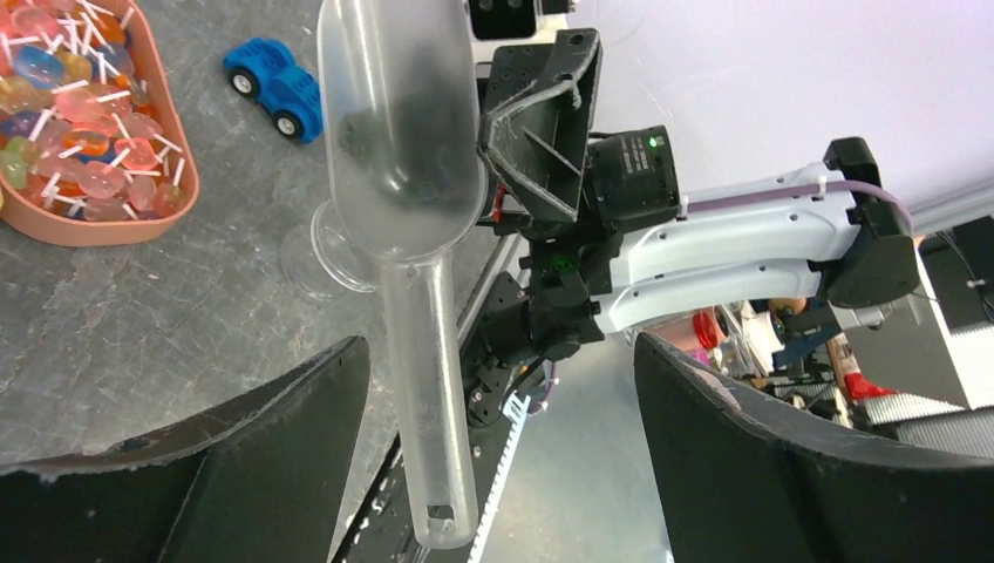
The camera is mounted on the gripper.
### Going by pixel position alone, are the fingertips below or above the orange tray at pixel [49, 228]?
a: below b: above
a

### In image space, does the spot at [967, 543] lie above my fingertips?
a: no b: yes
a

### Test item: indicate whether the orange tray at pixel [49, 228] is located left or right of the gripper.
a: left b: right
a

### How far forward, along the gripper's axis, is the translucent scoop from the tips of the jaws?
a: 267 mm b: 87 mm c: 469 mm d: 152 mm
b

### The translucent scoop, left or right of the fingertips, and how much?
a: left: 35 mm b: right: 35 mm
a

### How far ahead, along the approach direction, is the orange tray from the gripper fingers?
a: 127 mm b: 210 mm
a

